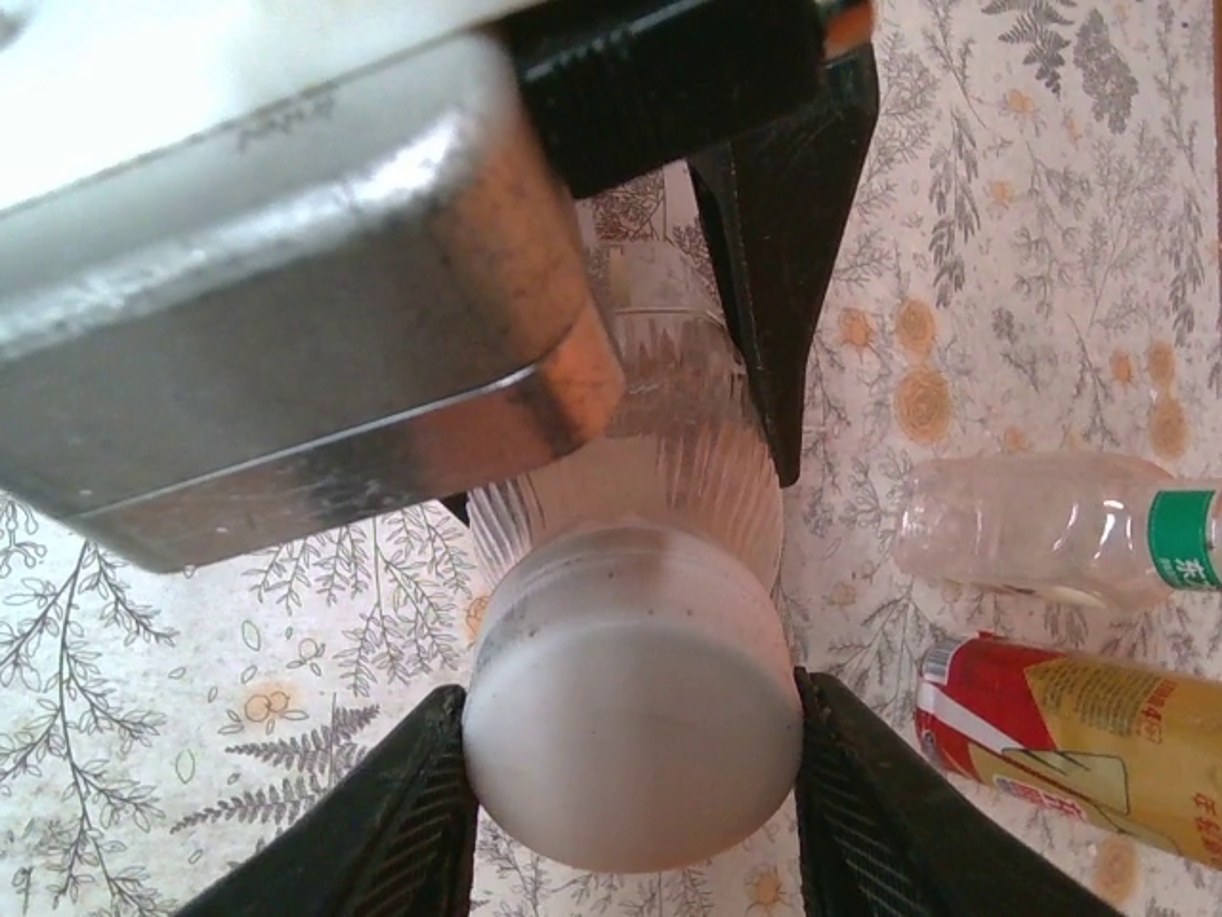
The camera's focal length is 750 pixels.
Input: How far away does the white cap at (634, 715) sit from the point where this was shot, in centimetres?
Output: Maybe 7.8 centimetres.
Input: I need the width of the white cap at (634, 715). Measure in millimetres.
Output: 37 millimetres or so.
